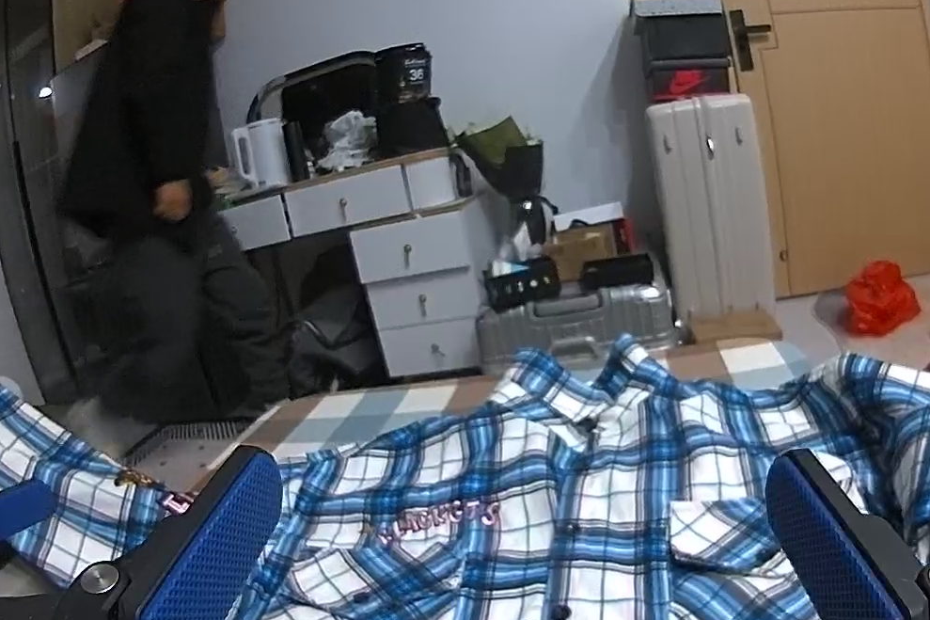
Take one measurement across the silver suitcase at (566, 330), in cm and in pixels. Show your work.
Physical size ≈ 47.7 cm
Opposite edges: (480, 349), (672, 308)
Size in the image = √((672 − 480)² + (349 − 308)²) = 196 px
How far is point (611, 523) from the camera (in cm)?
38.5
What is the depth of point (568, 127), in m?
1.765
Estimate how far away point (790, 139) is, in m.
1.780
